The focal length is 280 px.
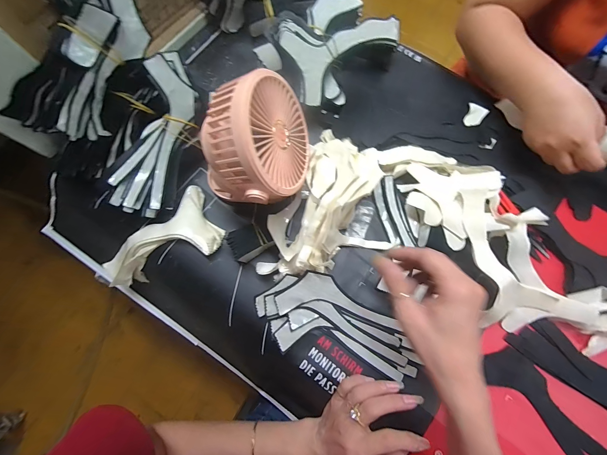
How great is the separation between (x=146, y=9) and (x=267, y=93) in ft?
1.045

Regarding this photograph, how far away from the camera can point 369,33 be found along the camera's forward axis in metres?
0.392

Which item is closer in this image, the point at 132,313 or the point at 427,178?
the point at 427,178

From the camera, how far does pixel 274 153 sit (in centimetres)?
28.3

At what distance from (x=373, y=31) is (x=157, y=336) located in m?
1.063

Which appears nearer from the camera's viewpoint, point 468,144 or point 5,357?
point 468,144

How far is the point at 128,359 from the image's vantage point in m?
0.958

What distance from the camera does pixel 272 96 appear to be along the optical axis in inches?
11.09

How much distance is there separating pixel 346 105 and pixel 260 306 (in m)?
0.304

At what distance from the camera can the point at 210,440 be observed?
33.5cm

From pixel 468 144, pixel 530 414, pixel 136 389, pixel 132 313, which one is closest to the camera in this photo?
pixel 530 414

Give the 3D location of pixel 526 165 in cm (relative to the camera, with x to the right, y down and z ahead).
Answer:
(33.0, -9.1, 40.7)

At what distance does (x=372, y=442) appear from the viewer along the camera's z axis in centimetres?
27.4

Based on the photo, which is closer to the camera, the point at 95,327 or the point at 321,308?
the point at 321,308

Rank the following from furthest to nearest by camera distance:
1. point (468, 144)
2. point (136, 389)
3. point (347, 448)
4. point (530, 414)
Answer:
point (136, 389) → point (468, 144) → point (530, 414) → point (347, 448)

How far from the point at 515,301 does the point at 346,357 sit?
0.219 m

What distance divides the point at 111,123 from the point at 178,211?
0.147m

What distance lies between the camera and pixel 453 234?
34.8cm

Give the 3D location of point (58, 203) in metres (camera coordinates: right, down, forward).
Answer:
(-0.388, -0.038, 0.436)

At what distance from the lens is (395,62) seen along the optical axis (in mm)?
454

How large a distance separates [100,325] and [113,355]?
16.5 cm

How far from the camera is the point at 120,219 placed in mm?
515

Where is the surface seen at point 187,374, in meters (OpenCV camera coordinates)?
(-0.393, 0.497, 0.931)
